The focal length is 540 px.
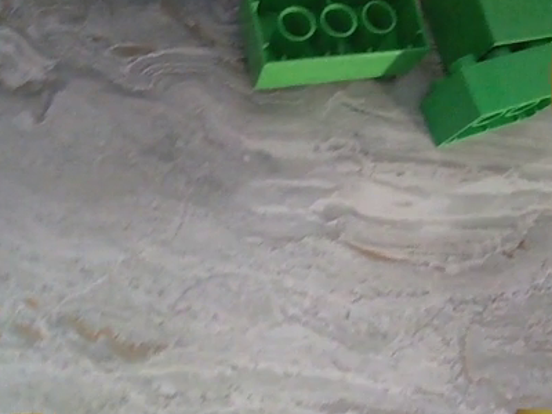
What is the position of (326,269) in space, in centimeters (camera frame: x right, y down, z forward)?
(1.8, 2.3, 19.7)

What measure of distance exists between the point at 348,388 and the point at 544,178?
4.78 inches

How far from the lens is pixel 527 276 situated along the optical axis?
0.214 m

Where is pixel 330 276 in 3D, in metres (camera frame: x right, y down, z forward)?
(0.020, 0.026, 0.197)

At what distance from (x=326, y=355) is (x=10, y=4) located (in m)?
0.168

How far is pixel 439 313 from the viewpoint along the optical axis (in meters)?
0.202

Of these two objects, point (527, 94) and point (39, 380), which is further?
point (527, 94)

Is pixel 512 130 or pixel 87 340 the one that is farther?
pixel 512 130

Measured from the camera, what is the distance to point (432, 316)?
0.662 ft

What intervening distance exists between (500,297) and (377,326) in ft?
0.173

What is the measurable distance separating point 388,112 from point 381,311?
79 millimetres

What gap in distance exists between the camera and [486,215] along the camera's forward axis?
0.217 metres

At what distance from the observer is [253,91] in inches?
8.18

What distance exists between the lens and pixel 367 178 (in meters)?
0.210

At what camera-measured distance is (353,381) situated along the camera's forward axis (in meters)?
0.189

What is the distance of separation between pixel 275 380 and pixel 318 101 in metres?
0.106

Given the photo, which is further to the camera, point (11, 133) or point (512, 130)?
point (512, 130)

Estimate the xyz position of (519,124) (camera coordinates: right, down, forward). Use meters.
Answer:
(0.103, -0.034, 0.231)

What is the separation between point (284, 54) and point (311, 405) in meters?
0.124

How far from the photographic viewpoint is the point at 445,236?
0.211m

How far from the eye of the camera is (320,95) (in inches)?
8.41

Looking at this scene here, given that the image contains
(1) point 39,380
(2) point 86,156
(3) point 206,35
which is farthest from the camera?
(3) point 206,35

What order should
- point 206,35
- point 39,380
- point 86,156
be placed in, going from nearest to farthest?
point 39,380 < point 86,156 < point 206,35
